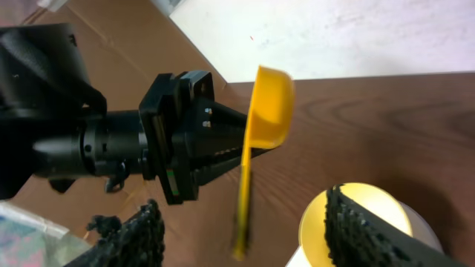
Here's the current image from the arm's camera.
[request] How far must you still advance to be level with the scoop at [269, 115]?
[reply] 7.6 centimeters
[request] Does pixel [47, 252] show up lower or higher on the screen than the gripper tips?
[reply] lower
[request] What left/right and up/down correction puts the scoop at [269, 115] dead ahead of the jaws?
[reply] 2.2 centimeters right and 1.6 centimeters up
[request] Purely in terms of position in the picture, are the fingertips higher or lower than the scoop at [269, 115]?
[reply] lower
